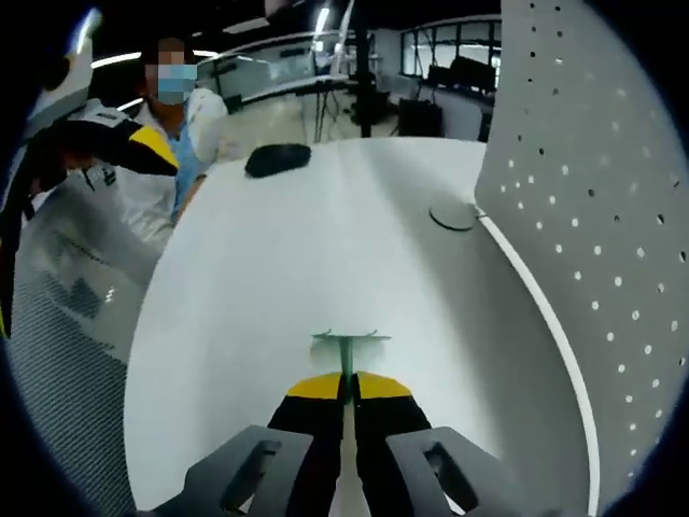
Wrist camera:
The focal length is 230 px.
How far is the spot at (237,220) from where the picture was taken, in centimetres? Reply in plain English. The spot at (237,220) has a depth from the camera of 22.5 centimetres.
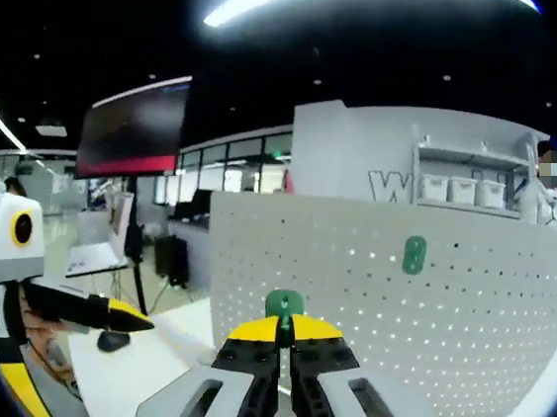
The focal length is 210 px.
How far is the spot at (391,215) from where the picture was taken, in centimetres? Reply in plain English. The spot at (391,215) has a depth from the camera of 21.6 centimetres.
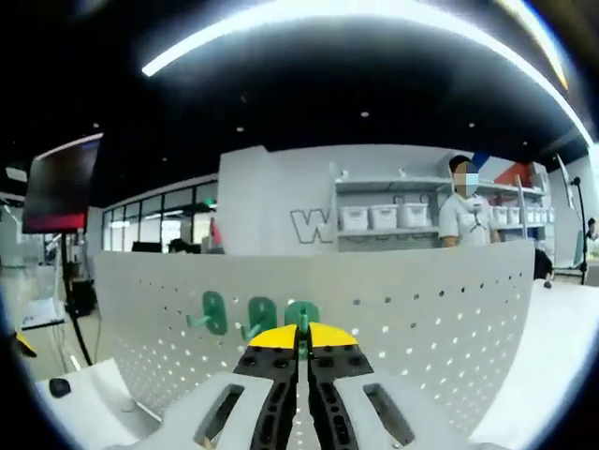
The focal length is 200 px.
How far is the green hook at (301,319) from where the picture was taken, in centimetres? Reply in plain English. The green hook at (301,319) has a depth from the camera of 12.3 centimetres.
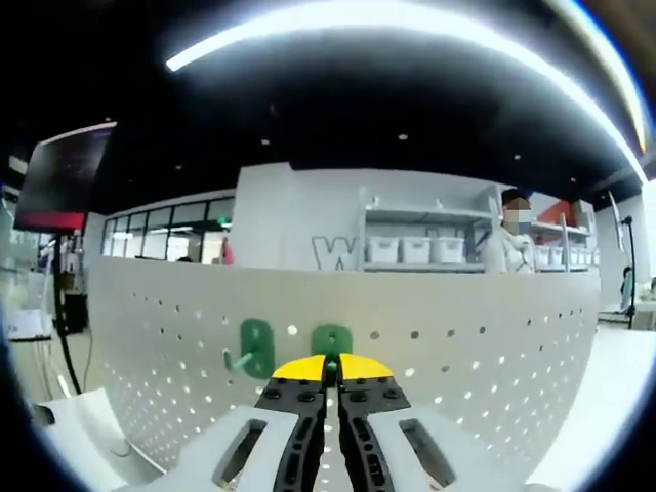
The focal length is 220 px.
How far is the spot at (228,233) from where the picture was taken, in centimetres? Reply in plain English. The spot at (228,233) has a depth from the camera of 338.7 centimetres.
